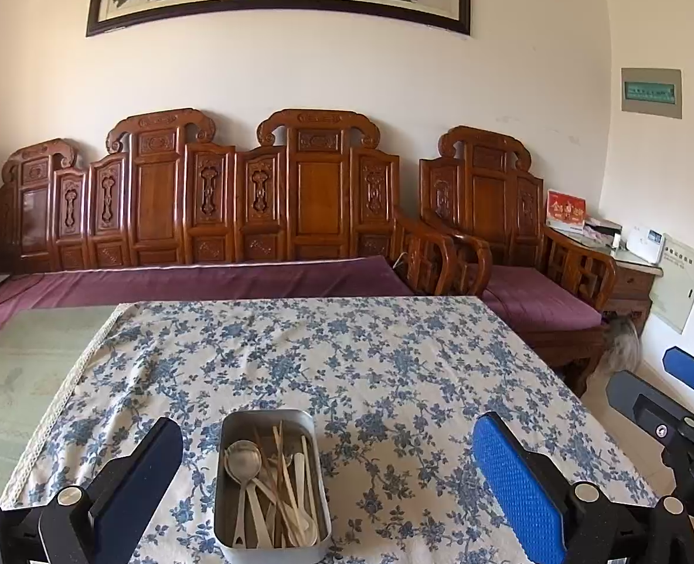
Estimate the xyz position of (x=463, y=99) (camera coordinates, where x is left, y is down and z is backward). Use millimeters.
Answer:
(-558, -881, -1506)

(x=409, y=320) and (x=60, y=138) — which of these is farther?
(x=60, y=138)

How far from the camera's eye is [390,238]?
1.570m

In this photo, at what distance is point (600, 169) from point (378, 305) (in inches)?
73.15

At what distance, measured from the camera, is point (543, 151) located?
1.648m

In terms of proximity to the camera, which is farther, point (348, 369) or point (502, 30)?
point (502, 30)

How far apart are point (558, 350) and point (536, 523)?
1332mm

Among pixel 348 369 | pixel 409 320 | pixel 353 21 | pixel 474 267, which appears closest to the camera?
pixel 348 369

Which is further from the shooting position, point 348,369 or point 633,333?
point 633,333

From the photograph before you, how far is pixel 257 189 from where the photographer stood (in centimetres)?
144.4

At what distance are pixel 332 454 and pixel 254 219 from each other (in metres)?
1.178

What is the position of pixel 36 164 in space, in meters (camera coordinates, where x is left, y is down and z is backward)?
(1.491, -0.630, -1.203)

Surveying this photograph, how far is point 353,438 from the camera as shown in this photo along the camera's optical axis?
487mm

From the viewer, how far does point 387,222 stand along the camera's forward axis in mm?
1554

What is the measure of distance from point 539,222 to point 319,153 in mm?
1150

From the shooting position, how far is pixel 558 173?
5.579 feet

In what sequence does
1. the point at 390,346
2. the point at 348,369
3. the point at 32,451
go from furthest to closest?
1. the point at 390,346
2. the point at 348,369
3. the point at 32,451

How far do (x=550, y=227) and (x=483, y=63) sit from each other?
35.21 inches

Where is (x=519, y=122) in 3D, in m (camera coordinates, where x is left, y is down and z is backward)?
(-0.885, -0.834, -1.579)

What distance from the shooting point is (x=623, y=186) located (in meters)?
1.598

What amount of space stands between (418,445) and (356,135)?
52.62 inches

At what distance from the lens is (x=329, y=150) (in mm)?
1469

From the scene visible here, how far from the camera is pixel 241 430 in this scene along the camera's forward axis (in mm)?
450
